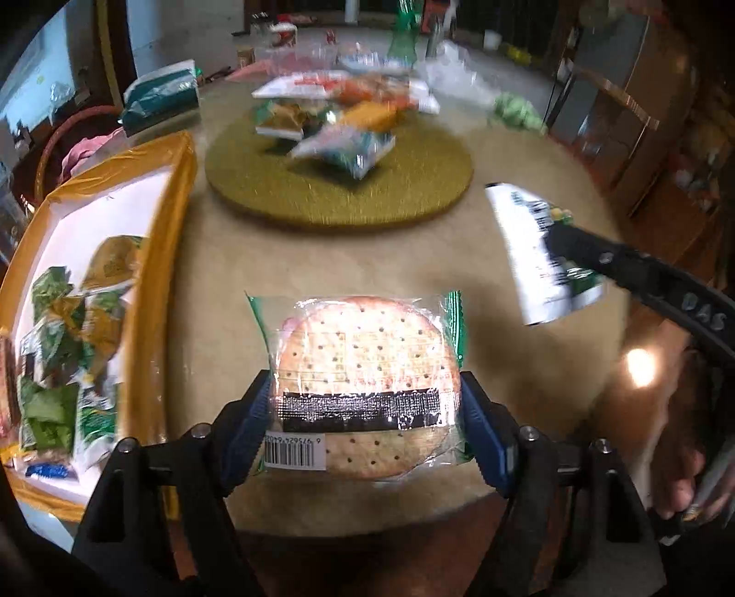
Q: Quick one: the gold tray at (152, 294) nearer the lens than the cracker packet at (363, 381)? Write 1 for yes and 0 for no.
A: 0
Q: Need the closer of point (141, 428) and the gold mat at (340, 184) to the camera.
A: point (141, 428)
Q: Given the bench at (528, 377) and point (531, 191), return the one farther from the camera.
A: point (531, 191)
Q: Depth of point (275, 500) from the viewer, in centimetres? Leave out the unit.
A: 13.3
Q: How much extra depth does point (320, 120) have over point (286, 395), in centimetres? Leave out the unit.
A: 16.7
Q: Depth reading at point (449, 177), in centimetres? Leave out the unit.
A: 27.7
